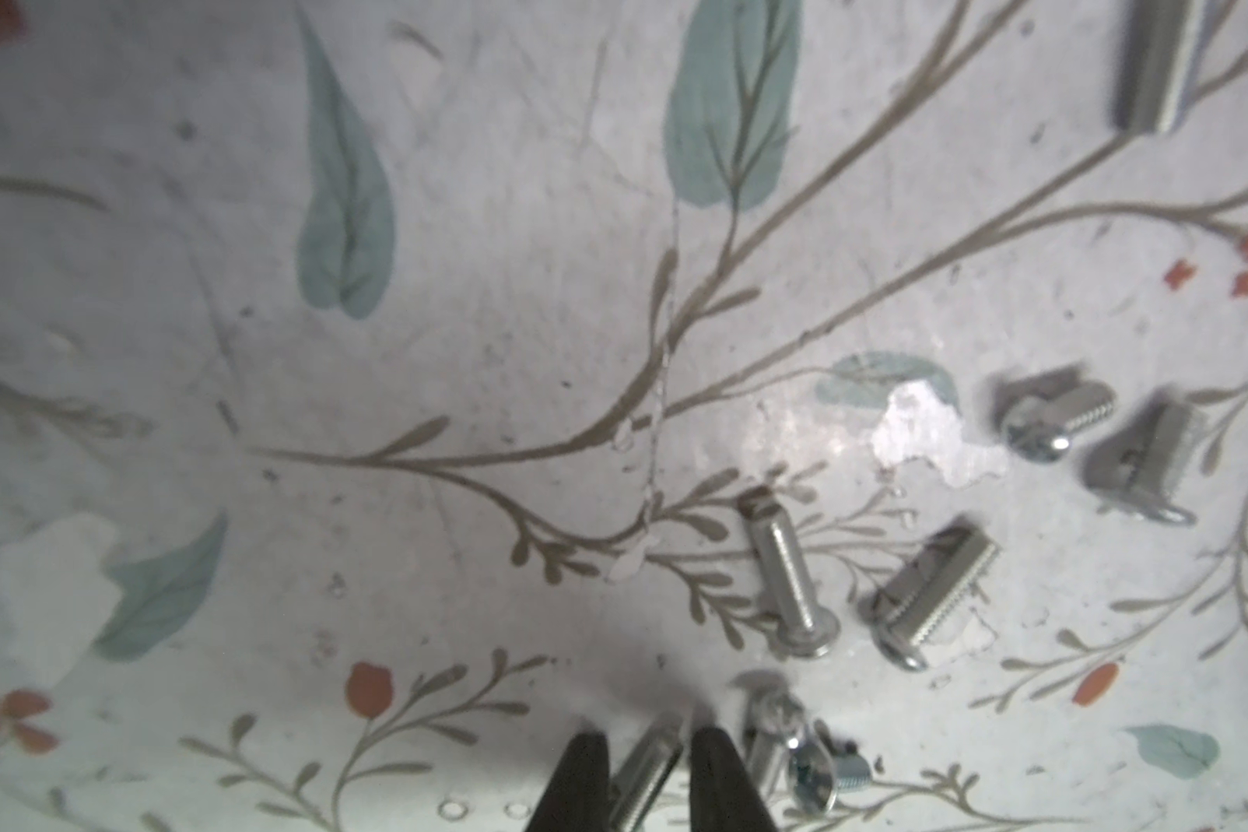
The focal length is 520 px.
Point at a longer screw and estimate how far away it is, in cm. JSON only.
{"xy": [931, 603], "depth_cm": 8.7}
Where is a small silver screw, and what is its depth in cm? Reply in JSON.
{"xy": [807, 623], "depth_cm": 8.5}
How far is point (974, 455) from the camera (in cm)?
8.1
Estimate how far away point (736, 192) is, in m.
0.06
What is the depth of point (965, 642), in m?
0.10
